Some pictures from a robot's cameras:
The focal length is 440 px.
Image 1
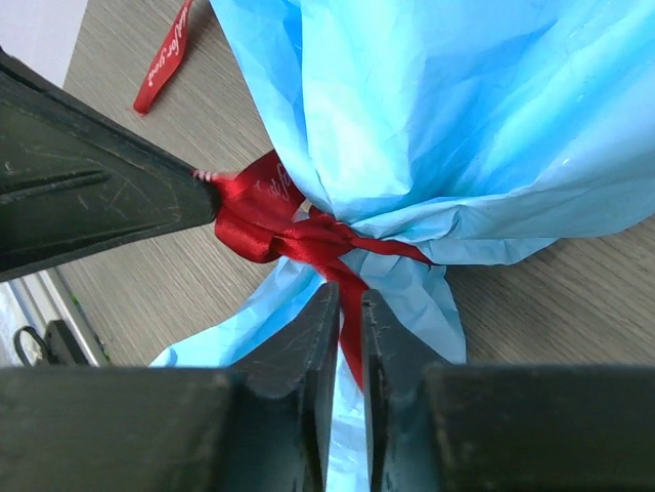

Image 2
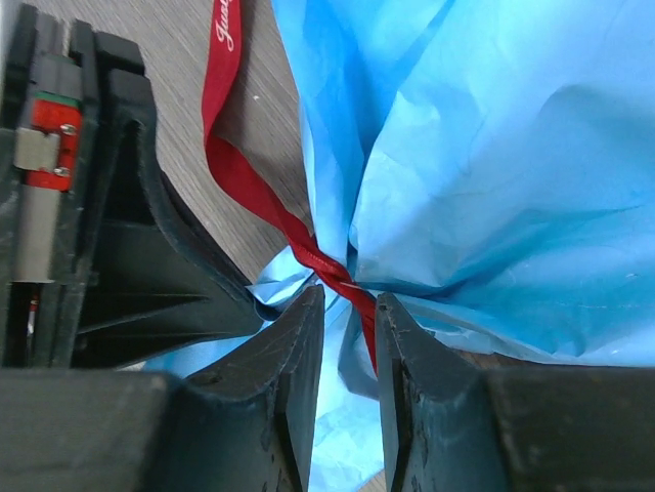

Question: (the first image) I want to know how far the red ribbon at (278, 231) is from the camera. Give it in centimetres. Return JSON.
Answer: {"result_cm": 14.9}

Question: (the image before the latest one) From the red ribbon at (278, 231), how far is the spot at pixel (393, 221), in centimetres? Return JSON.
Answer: {"result_cm": 3.8}

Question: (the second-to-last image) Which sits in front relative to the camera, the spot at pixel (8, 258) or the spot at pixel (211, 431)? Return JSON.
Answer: {"result": "spot at pixel (211, 431)"}

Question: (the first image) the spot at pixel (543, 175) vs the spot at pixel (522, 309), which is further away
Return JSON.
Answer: {"result": "spot at pixel (522, 309)"}

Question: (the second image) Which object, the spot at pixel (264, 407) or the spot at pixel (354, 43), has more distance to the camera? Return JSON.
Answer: {"result": "spot at pixel (354, 43)"}

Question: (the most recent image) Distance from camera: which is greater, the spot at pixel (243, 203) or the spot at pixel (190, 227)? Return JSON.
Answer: {"result": "spot at pixel (243, 203)"}

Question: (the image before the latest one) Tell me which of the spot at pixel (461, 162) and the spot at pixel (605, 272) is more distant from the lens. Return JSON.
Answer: {"result": "spot at pixel (605, 272)"}

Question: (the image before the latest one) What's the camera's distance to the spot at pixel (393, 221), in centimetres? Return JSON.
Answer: {"result_cm": 14.0}

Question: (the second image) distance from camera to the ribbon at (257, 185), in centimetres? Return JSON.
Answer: {"result_cm": 22.7}

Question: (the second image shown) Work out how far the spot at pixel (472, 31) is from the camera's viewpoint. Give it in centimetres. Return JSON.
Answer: {"result_cm": 12.8}

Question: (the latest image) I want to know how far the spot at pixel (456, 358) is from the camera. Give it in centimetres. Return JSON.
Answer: {"result_cm": 8.6}

